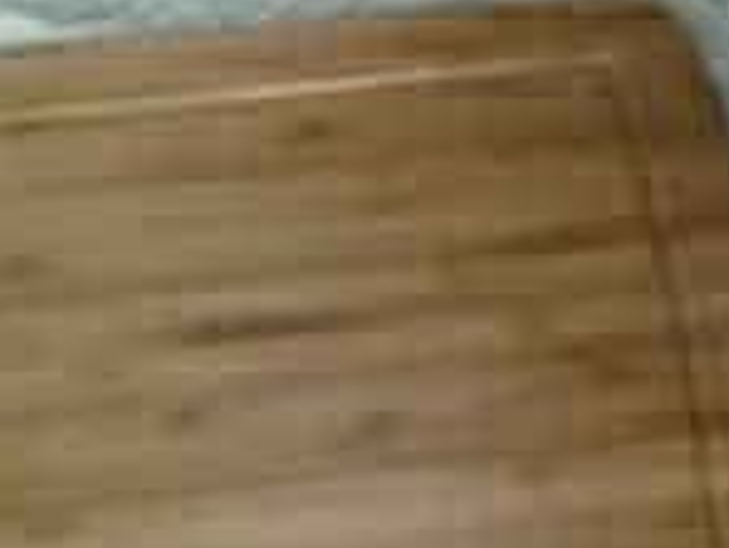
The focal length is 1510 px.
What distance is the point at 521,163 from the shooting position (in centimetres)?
39.9

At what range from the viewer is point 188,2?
1.445 ft

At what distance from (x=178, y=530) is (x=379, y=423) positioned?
5.6 centimetres

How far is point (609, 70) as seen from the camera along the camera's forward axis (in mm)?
403

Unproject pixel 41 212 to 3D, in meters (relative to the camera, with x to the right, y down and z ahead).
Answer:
(-0.084, -0.016, 0.409)

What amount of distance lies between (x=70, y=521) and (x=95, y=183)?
88 mm

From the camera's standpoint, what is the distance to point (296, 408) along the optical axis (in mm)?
388

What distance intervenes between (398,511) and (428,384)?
33 millimetres

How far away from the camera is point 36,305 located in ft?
1.32

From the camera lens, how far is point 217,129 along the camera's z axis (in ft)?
1.34

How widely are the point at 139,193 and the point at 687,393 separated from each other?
0.501ft

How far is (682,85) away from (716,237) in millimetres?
43

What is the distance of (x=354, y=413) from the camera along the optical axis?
0.39 metres

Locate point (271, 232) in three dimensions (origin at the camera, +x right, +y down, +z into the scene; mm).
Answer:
(-24, -11, 401)

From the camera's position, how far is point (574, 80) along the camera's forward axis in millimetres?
403

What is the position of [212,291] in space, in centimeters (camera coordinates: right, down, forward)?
(-3.9, 0.4, 39.8)

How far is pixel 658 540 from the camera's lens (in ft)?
1.21

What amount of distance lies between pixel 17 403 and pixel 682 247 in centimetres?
17.5
